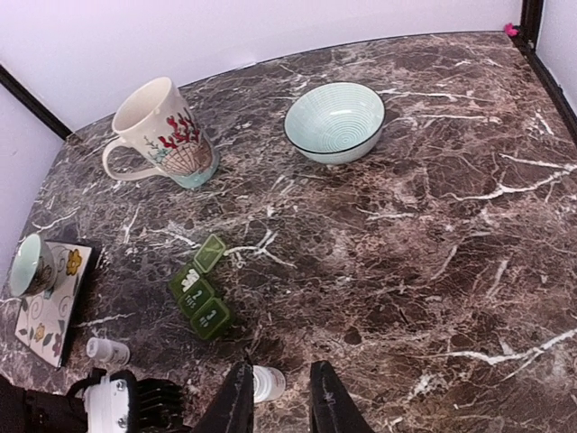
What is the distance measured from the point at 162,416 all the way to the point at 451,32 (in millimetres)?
654

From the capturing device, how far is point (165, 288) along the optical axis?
0.359 m

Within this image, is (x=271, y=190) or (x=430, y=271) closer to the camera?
(x=430, y=271)

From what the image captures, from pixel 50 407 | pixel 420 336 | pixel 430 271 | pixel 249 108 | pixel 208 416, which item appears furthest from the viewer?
pixel 249 108

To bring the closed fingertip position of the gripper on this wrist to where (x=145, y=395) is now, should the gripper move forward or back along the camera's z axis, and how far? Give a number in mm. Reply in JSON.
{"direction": "forward", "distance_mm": 66}

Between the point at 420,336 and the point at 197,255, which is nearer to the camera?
the point at 420,336

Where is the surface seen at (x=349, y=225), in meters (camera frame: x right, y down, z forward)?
(0.072, 0.009, 0.315)

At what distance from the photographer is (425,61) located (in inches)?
15.39

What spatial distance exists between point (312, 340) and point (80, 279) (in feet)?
1.192

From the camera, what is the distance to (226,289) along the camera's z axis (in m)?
0.329

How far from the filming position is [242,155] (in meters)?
0.420

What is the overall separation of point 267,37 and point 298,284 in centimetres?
45.7

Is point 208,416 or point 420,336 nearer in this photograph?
point 208,416

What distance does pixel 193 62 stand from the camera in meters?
0.576

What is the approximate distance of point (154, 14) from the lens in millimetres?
473

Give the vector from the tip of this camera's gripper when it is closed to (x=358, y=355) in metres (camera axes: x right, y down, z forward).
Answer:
(0.069, 0.071, 0.156)

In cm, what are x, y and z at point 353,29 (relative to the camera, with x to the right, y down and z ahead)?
(13.3, -33.7, 47.5)

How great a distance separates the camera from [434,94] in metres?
0.357

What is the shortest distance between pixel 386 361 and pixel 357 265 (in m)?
0.096

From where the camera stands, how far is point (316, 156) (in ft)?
1.002

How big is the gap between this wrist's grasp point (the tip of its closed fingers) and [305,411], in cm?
19.2

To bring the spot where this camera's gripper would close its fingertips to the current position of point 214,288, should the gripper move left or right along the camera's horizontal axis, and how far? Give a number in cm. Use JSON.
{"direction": "left", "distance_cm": 7.0}

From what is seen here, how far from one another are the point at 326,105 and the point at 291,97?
114 mm

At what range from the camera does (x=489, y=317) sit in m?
0.221

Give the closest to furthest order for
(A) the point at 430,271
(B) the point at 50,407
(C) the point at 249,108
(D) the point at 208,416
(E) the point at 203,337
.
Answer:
(D) the point at 208,416 → (B) the point at 50,407 → (A) the point at 430,271 → (E) the point at 203,337 → (C) the point at 249,108

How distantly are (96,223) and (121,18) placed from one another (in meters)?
0.409

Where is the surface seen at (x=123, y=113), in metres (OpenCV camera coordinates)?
(-0.202, -0.134, 0.349)
